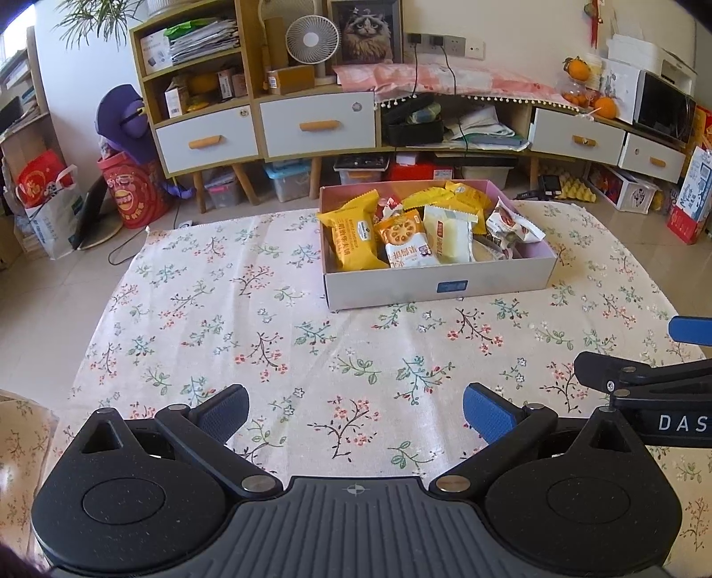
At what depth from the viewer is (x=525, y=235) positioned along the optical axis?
13.40 inches

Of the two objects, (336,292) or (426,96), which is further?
(426,96)

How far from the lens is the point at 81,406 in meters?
0.254

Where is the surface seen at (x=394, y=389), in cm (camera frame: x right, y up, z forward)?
(3.1, -6.8, 26.9)

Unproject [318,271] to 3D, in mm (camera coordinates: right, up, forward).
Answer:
(-45, 42, 381)

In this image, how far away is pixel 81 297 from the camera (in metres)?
0.893

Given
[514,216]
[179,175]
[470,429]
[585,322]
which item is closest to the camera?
[470,429]

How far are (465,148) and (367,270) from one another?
929 mm

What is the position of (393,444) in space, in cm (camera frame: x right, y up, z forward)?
(2.7, -10.3, 23.4)

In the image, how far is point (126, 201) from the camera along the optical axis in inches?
42.15

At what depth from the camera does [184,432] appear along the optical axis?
7.7cm

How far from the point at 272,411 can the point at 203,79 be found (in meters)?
1.198

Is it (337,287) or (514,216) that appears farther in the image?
(514,216)

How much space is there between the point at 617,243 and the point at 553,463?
0.525 m

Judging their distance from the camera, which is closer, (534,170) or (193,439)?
(193,439)

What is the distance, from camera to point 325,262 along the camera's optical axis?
0.319m

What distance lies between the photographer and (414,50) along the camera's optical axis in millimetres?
955

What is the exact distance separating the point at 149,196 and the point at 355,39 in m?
1.008

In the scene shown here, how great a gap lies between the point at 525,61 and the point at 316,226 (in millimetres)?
1271

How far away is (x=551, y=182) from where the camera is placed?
95.6cm

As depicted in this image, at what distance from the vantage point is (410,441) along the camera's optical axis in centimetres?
23.5

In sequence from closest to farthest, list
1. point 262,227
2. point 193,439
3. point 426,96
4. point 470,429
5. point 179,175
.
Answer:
point 193,439 → point 470,429 → point 262,227 → point 426,96 → point 179,175

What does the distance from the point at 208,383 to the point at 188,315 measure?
0.337 feet
